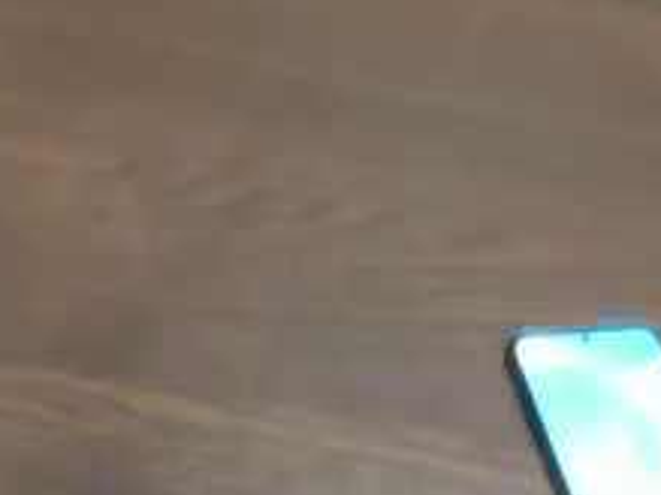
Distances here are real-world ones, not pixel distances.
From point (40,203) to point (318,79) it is 168 millimeters.
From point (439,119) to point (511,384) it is 172 millimeters.
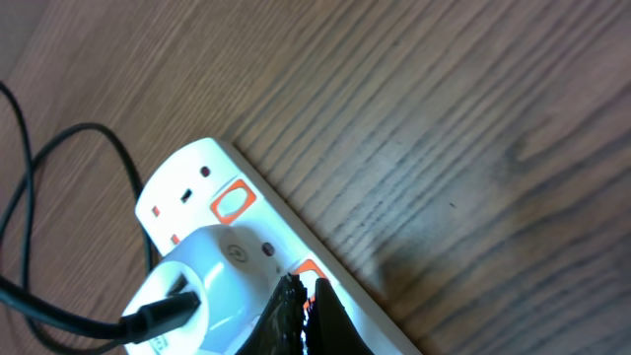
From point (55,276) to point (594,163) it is 352 millimeters.
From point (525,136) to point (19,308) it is 183 millimeters.
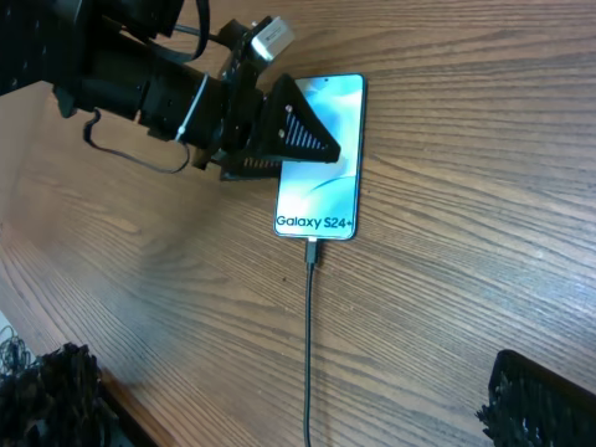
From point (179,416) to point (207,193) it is 251 millimeters.
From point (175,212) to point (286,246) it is 183 millimeters.
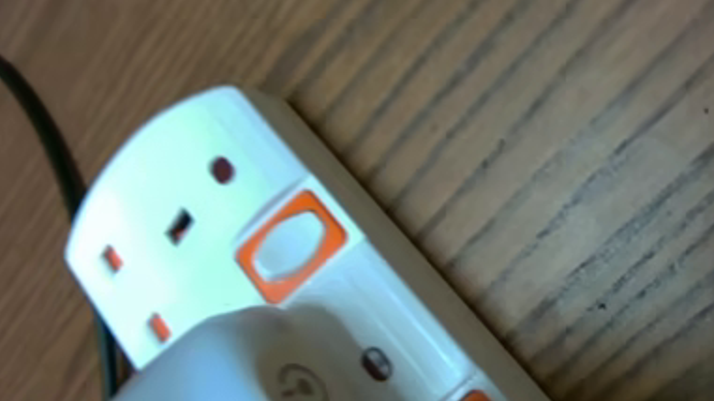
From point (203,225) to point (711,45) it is 111 millimeters.
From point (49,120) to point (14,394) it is 94 millimeters.
